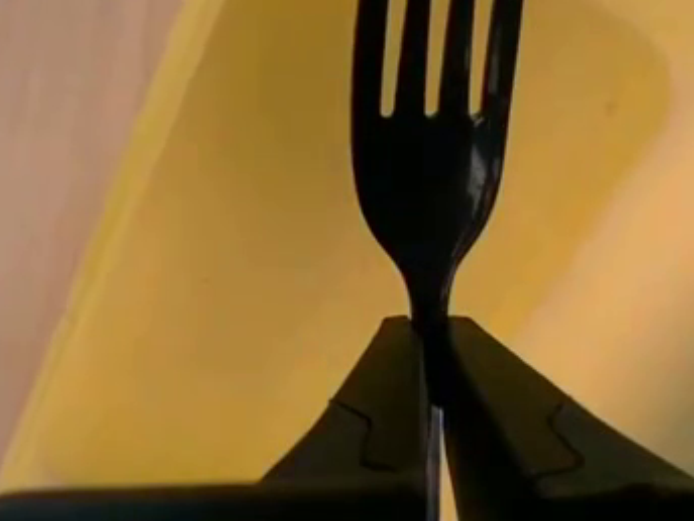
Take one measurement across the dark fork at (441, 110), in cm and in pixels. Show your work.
Actual span ≈ 2.2 cm
Opposite edges: (352, 101), (506, 117)
Span in the image = √((506 − 352)² + (117 − 101)²) = 155 px
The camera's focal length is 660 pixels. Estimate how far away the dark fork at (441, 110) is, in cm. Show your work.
Depth = focal length × actual span / span in the image = 660 × 2.2 / 155 = 9.4 cm
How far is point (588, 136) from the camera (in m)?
0.16
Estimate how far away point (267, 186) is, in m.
0.14
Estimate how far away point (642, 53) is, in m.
0.15
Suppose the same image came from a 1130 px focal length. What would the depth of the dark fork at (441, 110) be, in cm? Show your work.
Depth = focal length × actual span / span in the image = 1130 × 2.2 / 155 = 16.0 cm
